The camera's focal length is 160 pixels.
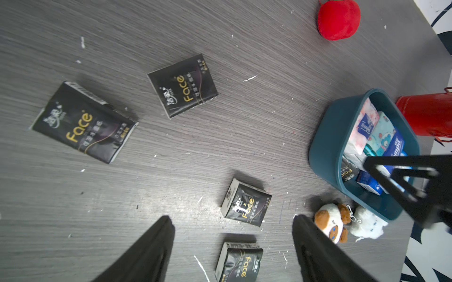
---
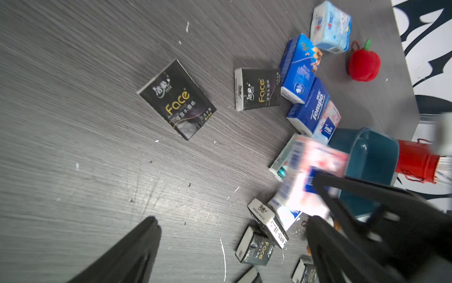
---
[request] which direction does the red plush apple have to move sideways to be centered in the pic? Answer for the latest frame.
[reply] left
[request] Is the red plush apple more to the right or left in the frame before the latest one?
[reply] right
